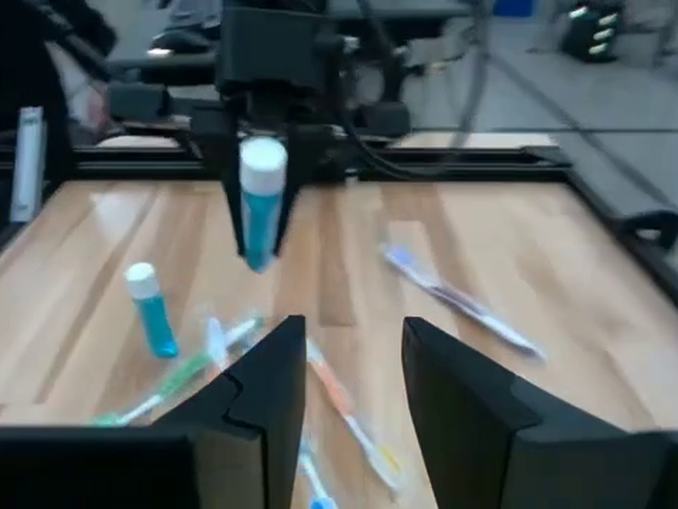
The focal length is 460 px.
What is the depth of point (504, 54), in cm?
442.1
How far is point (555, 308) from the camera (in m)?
0.458
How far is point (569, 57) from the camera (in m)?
4.323
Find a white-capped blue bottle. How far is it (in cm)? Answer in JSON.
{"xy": [262, 150], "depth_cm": 23.1}
